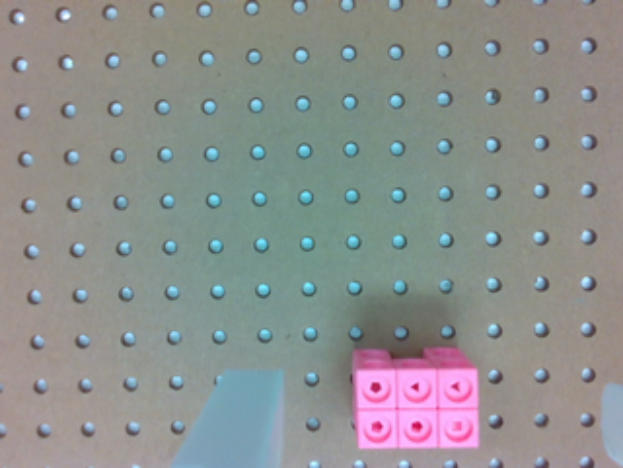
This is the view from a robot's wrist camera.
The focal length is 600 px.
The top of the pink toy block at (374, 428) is 4.0 cm above the tabletop.
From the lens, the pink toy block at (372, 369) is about 29.4 cm away.
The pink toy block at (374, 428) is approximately 1.9 cm in width.
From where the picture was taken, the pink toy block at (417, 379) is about 29.3 cm away.
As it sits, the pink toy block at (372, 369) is 3.9 cm tall.
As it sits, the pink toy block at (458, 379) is 3.9 cm tall.
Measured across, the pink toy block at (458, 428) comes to 1.8 cm.
